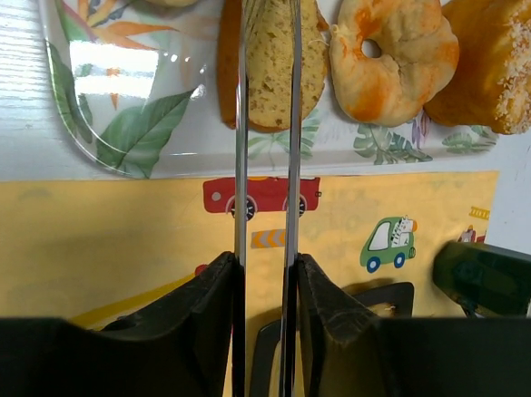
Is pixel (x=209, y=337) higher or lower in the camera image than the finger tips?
Lower.

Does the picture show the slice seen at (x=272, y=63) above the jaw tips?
Yes.

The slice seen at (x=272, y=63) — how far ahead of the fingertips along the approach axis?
Approx. 13.2 cm.

